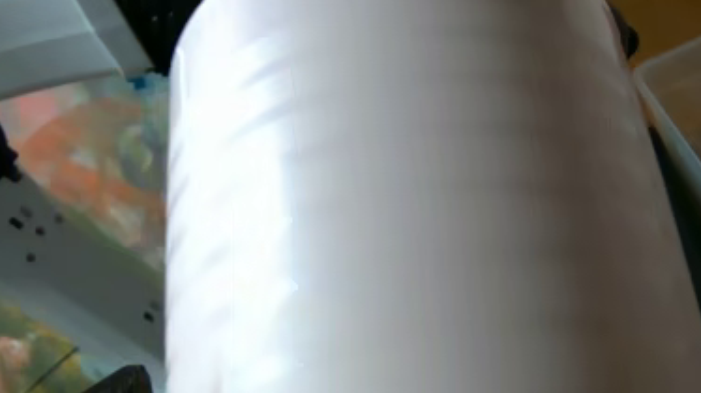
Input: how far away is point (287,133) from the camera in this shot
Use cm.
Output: 7.1 cm
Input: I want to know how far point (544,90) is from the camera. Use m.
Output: 0.072 m
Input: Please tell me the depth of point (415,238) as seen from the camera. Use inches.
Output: 2.4 in
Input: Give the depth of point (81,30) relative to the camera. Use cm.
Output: 24.4 cm
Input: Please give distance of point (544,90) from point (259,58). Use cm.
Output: 3.5 cm
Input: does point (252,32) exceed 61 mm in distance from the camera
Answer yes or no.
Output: yes
